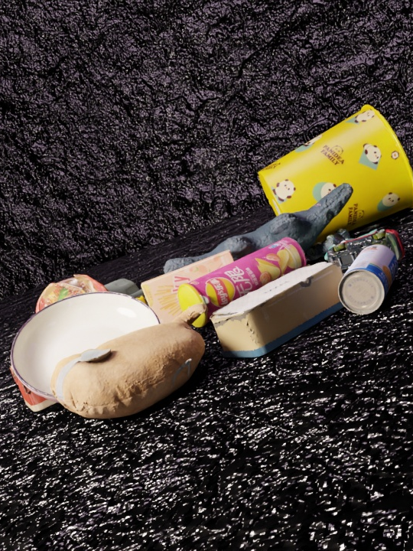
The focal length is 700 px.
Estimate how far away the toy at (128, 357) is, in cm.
80.1
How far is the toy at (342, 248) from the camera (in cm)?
117.0
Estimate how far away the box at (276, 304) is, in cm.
85.0
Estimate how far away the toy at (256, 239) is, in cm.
122.9
